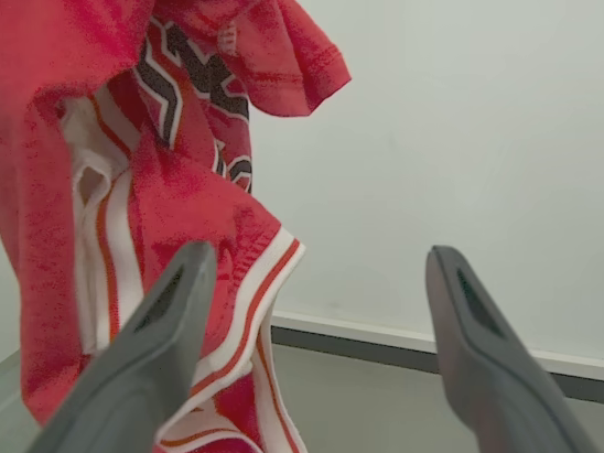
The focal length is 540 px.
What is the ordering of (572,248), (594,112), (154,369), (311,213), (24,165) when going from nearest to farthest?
(154,369) → (24,165) → (594,112) → (572,248) → (311,213)

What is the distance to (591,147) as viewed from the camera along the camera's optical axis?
0.597m

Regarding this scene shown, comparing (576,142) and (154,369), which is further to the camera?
(576,142)

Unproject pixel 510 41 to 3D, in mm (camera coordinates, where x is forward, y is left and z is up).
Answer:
(589, -233, 208)

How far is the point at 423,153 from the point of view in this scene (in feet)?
2.279

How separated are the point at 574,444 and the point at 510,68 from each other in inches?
24.06

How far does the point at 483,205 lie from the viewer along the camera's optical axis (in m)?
0.687

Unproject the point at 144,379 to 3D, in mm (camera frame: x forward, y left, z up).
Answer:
(80, 23, -22)

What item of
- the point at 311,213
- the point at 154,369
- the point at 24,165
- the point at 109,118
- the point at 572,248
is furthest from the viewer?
the point at 311,213

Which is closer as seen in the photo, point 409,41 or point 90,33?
point 90,33

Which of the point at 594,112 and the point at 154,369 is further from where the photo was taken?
the point at 594,112

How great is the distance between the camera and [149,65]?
182 mm

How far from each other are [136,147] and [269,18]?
0.066m

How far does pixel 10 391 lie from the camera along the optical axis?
3.004ft

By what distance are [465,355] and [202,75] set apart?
0.154m

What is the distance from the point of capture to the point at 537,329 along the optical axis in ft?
2.385

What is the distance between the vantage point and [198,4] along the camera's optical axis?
179 mm

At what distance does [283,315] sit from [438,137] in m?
0.417

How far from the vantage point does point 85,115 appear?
0.172 meters

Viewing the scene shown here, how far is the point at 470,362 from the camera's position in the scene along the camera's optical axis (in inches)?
3.17

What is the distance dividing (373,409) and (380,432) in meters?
0.047

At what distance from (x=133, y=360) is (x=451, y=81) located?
24.62 inches

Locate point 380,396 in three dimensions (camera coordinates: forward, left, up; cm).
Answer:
(82.8, -12.1, -26.3)
